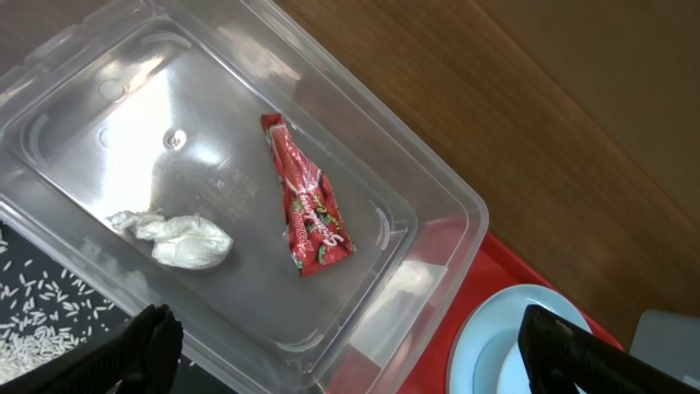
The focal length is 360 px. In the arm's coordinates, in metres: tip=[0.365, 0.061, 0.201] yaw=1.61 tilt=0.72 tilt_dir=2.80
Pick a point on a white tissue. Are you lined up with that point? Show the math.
White tissue: pixel (193, 244)
Going straight down, the gripper lands at: (269, 288)
Gap right in the picture ≈ -0.057 m
Gap up in the picture ≈ 0.032 m
Picture right, in the arm's axes = (cos(yaw), sin(yaw)) = (cos(1.61), sin(1.61)) = (-0.039, 0.999)
Picture up, in the arm's axes = (-sin(yaw), cos(yaw)) = (-0.999, -0.039)
Move = gap right × picture right + gap up × picture up = -0.057 × (-0.039, 0.999) + 0.032 × (-0.999, -0.039) = (-0.030, -0.058) m
Target = tip + move = (0.365, 0.061) + (-0.030, -0.058) = (0.335, 0.003) m
Distance to move = √((-0.030)² + (-0.058)²) = 0.065 m
Lined up (within 0.02 m)? 0.065 ≥ 0.02, so no
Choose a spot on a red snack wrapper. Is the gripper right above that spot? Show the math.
Red snack wrapper: pixel (322, 245)
Going straight down, the gripper lands at: (269, 288)
Gap right in the picture ≈ 0.040 m
Gap up in the picture ≈ 0.035 m
Picture right, in the arm's axes = (cos(yaw), sin(yaw)) = (cos(1.61), sin(1.61)) = (-0.039, 0.999)
Picture up, in the arm's axes = (-sin(yaw), cos(yaw)) = (-0.999, -0.039)
Move = gap right × picture right + gap up × picture up = 0.040 × (-0.039, 0.999) + 0.035 × (-0.999, -0.039) = (-0.037, 0.039) m
Target = tip + move = (0.365, 0.061) + (-0.037, 0.039) = (0.328, 0.100) m
Distance to move = √((-0.037)² + 0.039²) = 0.054 m
Lined up (within 0.02 m)? 0.054 ≥ 0.02, so no
